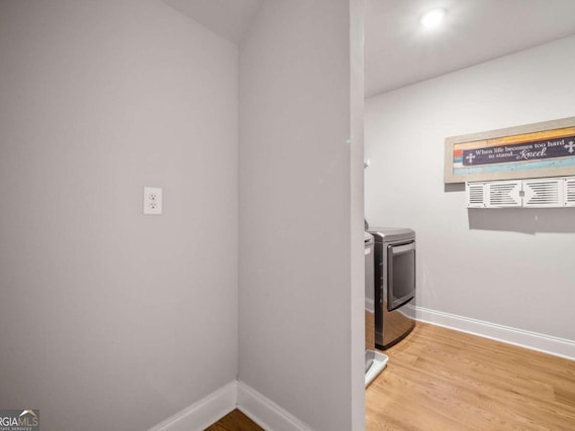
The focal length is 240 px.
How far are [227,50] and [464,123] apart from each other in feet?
7.16

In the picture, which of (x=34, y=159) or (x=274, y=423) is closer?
(x=34, y=159)

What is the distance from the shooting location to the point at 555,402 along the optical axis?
1334 mm

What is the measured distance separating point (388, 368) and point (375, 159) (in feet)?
6.96

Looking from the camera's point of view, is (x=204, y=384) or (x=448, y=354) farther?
(x=448, y=354)

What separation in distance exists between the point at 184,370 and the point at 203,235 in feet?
2.25

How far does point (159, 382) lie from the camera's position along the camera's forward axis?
117 centimetres

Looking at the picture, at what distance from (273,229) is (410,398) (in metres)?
1.30

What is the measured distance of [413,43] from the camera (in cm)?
192

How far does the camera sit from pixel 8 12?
0.86m

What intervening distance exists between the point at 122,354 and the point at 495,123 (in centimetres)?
309

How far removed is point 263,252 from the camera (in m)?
1.34

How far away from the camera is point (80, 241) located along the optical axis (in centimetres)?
98

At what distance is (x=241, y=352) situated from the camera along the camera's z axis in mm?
1464

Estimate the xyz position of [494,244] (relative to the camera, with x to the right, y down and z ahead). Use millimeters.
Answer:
(1854, 262, 2084)

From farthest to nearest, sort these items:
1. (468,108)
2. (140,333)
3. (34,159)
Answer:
(468,108) → (140,333) → (34,159)

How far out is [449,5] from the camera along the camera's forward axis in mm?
1537

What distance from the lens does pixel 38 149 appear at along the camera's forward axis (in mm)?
905

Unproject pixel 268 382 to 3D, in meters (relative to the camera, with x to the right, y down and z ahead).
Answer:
(-0.10, 0.88, 1.28)

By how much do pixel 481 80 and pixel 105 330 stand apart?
3.25 metres

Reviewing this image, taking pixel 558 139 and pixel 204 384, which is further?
pixel 558 139

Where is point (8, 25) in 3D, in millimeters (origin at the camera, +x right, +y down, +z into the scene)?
(-930, -636, 860)

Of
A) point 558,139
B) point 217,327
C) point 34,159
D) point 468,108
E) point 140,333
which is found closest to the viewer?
point 34,159
